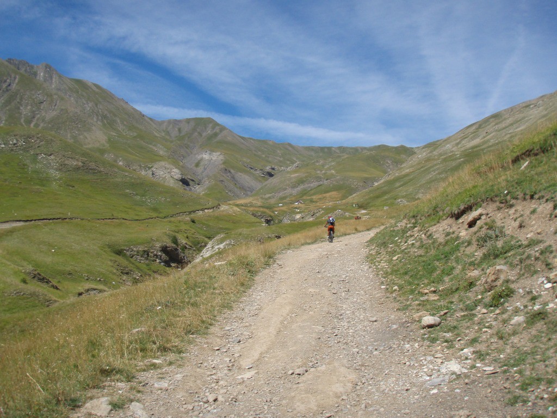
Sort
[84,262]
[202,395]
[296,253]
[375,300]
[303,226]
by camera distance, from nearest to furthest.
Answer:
[202,395]
[375,300]
[296,253]
[84,262]
[303,226]

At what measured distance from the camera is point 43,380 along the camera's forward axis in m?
6.88

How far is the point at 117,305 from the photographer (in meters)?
13.2

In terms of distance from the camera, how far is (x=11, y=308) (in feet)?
103

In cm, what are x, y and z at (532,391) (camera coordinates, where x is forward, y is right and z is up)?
(512, 387, -278)

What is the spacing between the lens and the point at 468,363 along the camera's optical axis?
658cm

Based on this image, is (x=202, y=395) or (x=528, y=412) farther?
(x=202, y=395)

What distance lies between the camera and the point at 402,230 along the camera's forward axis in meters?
18.7

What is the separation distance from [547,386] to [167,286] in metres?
13.7

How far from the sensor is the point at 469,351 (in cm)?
691

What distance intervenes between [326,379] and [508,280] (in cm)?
520

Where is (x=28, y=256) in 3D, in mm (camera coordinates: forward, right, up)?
(46375, -34526, -6499)

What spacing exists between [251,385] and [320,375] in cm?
155

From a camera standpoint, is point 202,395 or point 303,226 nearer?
point 202,395

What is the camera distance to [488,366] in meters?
6.21

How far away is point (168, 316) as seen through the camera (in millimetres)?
11039

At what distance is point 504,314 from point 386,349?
9.03 ft

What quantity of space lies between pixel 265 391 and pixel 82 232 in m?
67.3

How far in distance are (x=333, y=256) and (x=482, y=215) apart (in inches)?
402

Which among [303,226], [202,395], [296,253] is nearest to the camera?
[202,395]

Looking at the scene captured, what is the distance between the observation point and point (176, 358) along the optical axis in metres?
8.60

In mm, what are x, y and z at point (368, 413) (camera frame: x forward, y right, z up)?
(5973, 1602, -3634)

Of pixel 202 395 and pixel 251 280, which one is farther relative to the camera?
pixel 251 280
